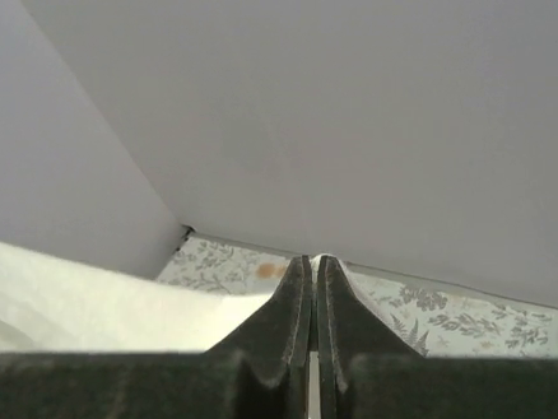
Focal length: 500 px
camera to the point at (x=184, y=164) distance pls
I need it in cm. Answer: Depth: 97.1 centimetres.
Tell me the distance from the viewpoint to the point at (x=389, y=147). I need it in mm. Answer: Depth: 666 millimetres.
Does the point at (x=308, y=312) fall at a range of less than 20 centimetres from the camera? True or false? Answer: true
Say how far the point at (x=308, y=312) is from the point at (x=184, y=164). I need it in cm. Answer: It comes to 89.8 centimetres.
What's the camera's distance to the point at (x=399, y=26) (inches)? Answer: 20.8 inches or so.
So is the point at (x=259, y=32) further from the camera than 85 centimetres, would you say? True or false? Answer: false
